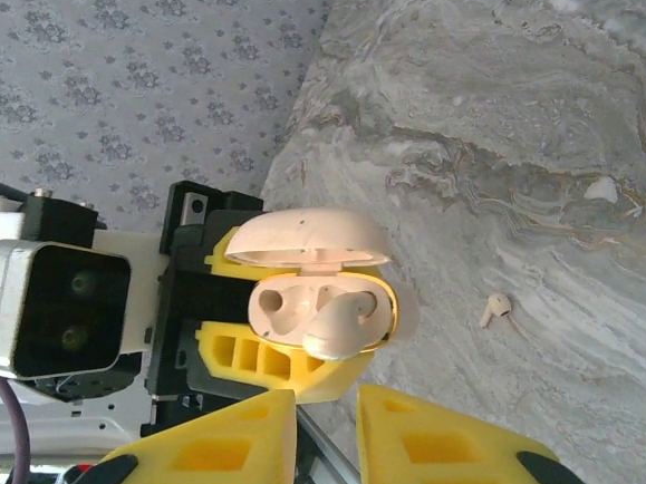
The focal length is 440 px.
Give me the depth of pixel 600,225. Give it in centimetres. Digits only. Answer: 29.3
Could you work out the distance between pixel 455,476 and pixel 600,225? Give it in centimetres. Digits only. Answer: 29.4
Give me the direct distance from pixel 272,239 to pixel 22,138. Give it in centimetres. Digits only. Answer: 63.1
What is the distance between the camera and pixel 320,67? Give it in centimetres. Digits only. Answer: 69.2
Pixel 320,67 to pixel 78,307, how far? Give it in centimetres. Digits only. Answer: 63.5
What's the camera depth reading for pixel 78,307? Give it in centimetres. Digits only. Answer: 13.6
